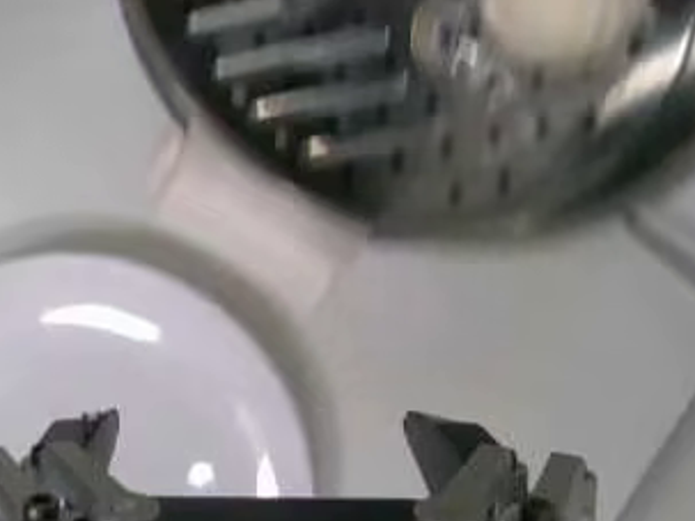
**What's the as-the-crow-flies distance from the plate at 24,366 to the steamer at 278,65?
[A] 0.262 meters [B] 0.164 meters [C] 0.417 meters [D] 0.103 meters**
[A]

**Of the plate at 24,366 and the steamer at 278,65, is the latter farther from the camera?
[A] Yes [B] No**
[B]

**Which one is more in the foreground, the spot at pixel 659,104 or the spot at pixel 200,278?
[A] the spot at pixel 659,104 [B] the spot at pixel 200,278**
[A]

